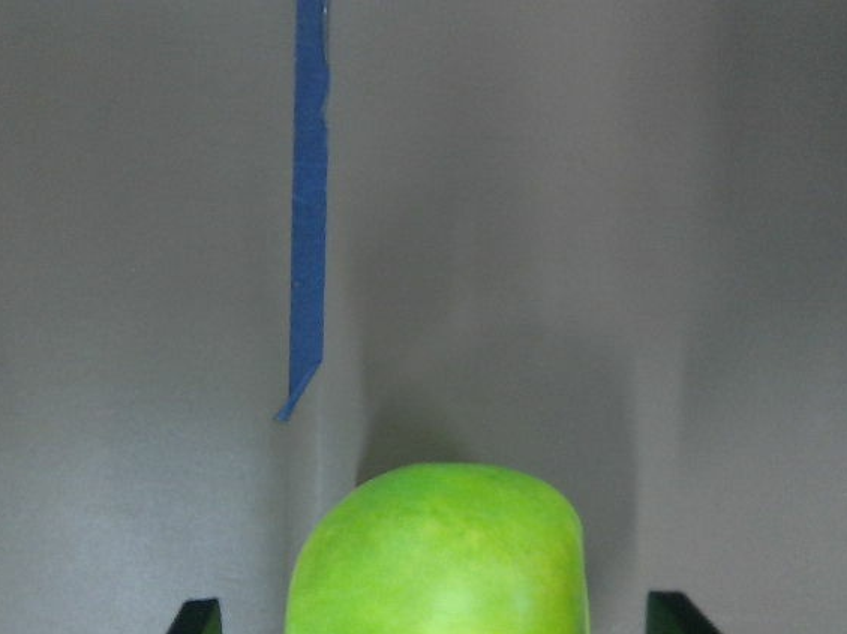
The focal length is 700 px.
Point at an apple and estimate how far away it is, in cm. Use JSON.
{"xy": [439, 598], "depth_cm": 15.4}
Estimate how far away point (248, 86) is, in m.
0.20
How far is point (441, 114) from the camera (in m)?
0.20
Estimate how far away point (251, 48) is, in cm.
19.4
